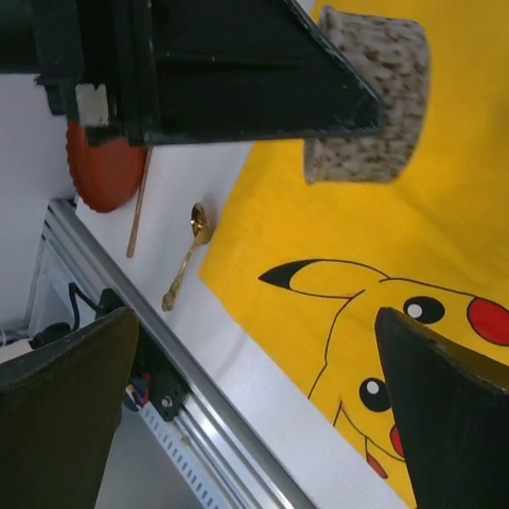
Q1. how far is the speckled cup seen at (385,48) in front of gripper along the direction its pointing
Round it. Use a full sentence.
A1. The approach-axis offset between the TCP and the speckled cup seen at (385,48) is 7 centimetres.

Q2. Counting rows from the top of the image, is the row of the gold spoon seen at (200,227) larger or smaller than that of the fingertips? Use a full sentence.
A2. The row number is smaller for the gold spoon seen at (200,227).

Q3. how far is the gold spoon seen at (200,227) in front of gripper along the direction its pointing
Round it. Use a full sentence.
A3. The approach-axis offset between the TCP and the gold spoon seen at (200,227) is 23 centimetres.

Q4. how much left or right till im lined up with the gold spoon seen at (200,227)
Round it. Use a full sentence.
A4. Measured sideways from the fingers, the position of the gold spoon seen at (200,227) is 6 centimetres to the left.

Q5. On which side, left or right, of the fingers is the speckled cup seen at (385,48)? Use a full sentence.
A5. In the photo, the speckled cup seen at (385,48) is found to the right of the gripper.

